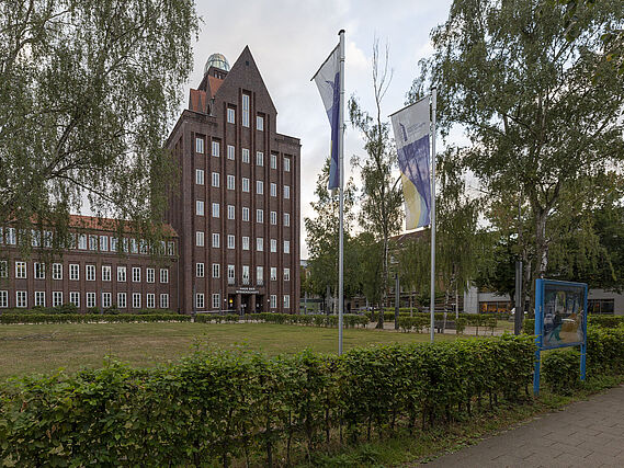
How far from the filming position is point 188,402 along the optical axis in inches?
147

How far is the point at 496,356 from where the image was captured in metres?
6.90

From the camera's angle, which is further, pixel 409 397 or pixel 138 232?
pixel 138 232

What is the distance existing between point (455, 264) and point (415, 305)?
5508 cm

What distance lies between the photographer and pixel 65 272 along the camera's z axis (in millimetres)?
47595

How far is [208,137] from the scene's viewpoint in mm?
52901

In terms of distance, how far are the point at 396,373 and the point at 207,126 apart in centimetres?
5210

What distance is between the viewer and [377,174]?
30575 millimetres

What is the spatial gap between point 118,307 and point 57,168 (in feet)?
120

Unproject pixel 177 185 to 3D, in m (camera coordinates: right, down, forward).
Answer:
(-6.23, -2.22, 18.99)

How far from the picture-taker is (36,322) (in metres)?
35.1

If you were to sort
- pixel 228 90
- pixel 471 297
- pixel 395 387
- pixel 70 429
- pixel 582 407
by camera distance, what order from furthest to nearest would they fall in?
pixel 471 297
pixel 228 90
pixel 582 407
pixel 395 387
pixel 70 429

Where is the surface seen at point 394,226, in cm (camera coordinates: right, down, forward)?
(662, -62, 3350)

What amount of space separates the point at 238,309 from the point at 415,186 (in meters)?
46.1

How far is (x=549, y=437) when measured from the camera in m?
5.87

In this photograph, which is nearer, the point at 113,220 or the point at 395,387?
the point at 395,387

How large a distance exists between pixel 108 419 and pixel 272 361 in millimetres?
1753

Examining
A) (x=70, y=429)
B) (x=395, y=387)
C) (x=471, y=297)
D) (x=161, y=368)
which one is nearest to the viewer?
(x=70, y=429)

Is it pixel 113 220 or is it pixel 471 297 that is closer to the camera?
pixel 113 220

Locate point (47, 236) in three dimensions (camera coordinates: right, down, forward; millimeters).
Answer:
(-12107, 102, 18742)

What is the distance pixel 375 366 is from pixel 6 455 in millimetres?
3753

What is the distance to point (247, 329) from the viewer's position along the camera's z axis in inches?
1249

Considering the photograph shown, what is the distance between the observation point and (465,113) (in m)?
17.2
